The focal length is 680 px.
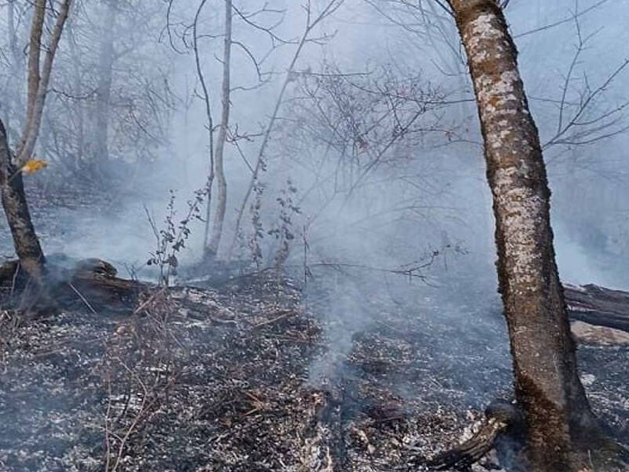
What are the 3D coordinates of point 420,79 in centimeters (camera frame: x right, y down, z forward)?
(132, -195, 856)

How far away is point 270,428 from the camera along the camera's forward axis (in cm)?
308

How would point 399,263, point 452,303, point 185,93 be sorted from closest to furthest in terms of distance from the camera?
point 452,303 < point 399,263 < point 185,93

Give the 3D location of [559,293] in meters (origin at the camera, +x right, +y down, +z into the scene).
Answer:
(0.98, 0.23, 2.77)

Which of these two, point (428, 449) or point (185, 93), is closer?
point (428, 449)

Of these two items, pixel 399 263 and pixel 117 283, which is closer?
pixel 117 283

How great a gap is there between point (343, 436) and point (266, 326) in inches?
54.3

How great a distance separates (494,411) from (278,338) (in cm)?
162

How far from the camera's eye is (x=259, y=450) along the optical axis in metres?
2.91

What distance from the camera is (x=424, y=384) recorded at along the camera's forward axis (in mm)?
3738

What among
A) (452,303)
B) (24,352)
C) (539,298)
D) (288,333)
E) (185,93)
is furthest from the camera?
(185,93)

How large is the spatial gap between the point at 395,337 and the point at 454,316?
3.11ft

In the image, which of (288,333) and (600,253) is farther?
(600,253)

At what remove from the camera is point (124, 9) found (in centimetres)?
984

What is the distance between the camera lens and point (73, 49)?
31.8 ft

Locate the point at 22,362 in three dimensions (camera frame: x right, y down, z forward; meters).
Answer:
(-1.48, 0.64, 3.45)

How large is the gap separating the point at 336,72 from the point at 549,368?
5477 mm

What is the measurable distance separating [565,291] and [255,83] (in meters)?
4.96

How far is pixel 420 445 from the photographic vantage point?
10.1 feet

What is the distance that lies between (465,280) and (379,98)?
6.64 feet

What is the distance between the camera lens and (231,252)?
6573 millimetres

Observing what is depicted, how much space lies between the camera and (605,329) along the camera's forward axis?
4.81m

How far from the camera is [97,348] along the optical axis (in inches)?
145
